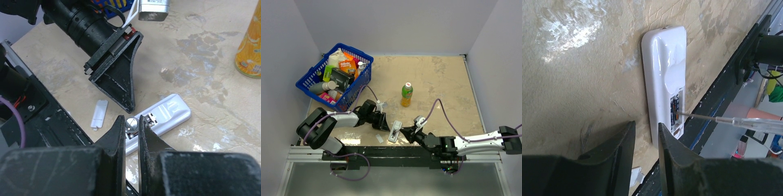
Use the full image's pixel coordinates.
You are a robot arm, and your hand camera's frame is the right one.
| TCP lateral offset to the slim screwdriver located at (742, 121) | 8.8 cm to the right |
